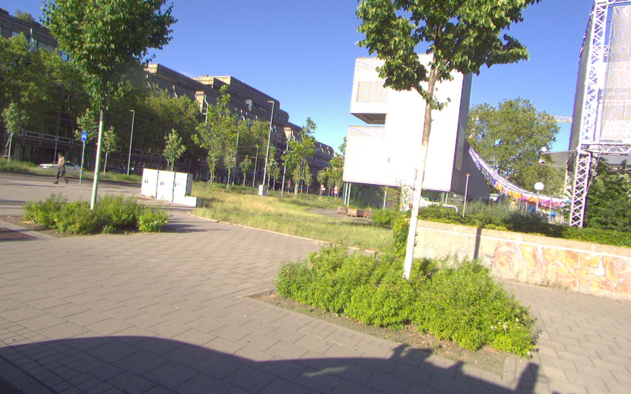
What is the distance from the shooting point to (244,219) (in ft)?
40.5

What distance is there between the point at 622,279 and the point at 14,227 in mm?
11468

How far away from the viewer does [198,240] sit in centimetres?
821

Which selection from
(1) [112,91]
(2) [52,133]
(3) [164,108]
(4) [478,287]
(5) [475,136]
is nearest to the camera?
(4) [478,287]

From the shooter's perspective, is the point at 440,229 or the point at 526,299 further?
the point at 440,229

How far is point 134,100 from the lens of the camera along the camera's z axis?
29.5ft

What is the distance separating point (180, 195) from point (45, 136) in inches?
2335

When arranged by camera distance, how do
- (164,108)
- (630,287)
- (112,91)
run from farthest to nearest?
(164,108) → (112,91) → (630,287)

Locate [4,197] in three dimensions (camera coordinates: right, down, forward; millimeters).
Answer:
(-10123, 10, 12525)

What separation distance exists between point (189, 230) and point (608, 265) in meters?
8.74

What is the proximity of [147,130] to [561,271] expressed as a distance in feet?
227

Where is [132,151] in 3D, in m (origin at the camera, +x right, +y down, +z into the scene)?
(-33.56, -7.95, 71.33)

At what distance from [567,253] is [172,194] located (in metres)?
16.4

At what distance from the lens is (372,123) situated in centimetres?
3956

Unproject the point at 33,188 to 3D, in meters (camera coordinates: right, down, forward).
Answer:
(-12.82, -0.37, 17.54)

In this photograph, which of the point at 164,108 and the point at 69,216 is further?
the point at 164,108

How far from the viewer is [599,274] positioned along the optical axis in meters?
7.42

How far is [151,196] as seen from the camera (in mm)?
19702

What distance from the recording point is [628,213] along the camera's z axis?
515 inches

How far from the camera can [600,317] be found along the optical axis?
5.79 meters

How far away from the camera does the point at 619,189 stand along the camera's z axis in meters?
14.1

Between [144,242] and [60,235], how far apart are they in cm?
155

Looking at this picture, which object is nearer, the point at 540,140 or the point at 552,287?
the point at 552,287
